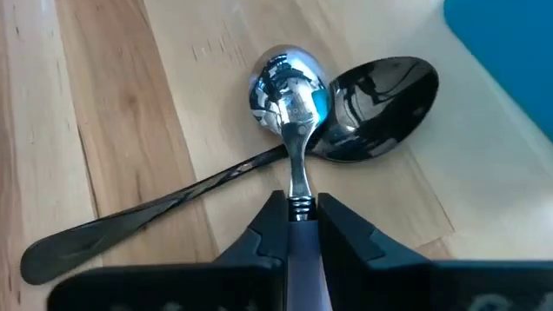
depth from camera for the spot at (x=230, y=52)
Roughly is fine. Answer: 12 cm
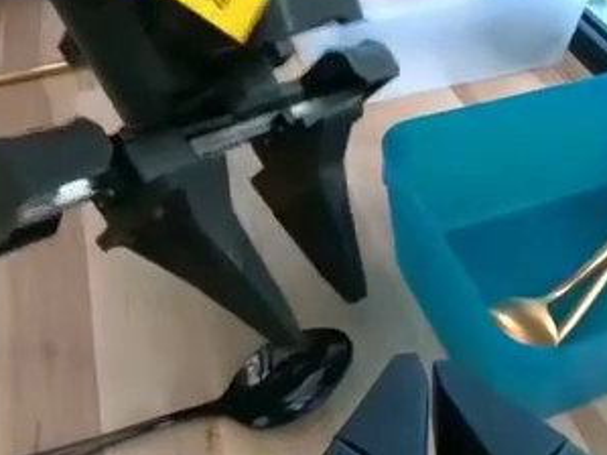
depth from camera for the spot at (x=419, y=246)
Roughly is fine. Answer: 26 cm
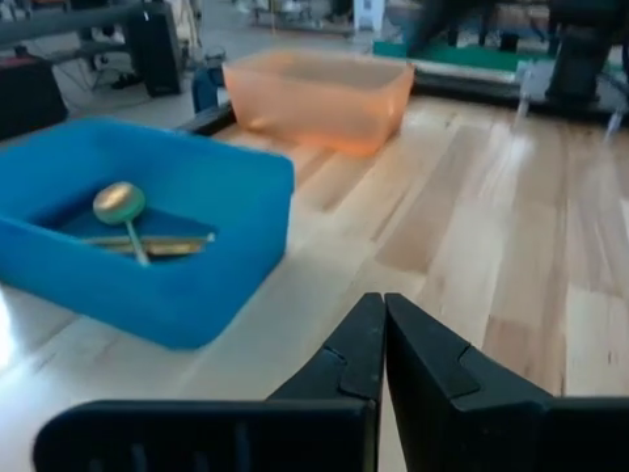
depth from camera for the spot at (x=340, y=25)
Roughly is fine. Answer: 493 cm
